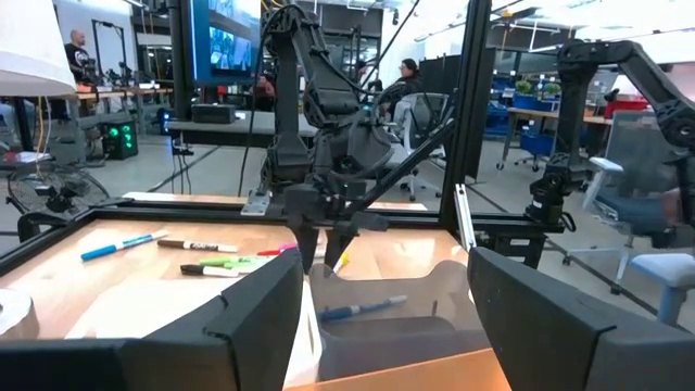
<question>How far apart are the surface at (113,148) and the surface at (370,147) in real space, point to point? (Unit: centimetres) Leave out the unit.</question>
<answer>518.4</answer>
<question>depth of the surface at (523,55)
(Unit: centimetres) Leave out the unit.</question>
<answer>517.2</answer>
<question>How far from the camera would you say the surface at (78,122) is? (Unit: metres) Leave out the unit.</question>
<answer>4.318</answer>
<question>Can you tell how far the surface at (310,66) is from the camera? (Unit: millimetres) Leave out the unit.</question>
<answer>548</answer>
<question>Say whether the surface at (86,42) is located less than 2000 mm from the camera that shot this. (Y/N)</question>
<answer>N</answer>
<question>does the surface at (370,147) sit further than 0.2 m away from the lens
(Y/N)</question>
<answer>Y</answer>
